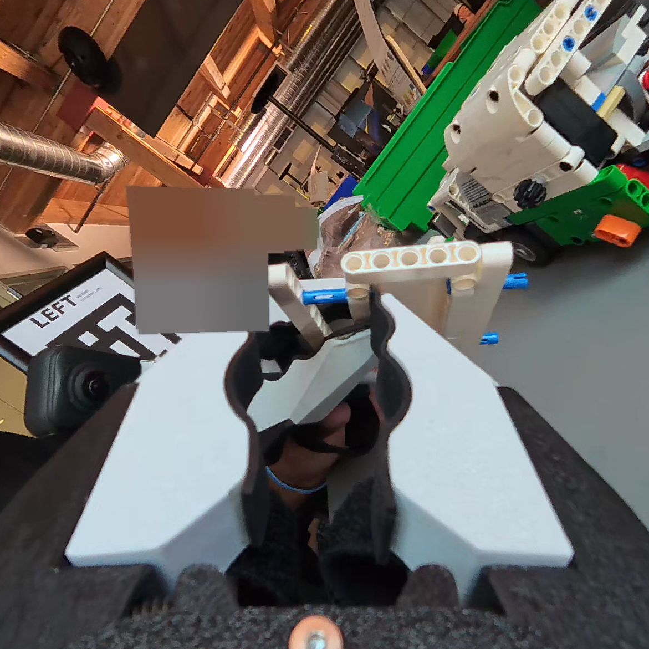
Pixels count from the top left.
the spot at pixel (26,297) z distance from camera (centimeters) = 61.6
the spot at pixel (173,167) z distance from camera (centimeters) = 389.9
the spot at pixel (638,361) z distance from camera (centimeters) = 16.3
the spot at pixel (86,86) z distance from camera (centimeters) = 375.1
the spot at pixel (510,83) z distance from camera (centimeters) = 17.8
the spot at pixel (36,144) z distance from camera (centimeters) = 306.9
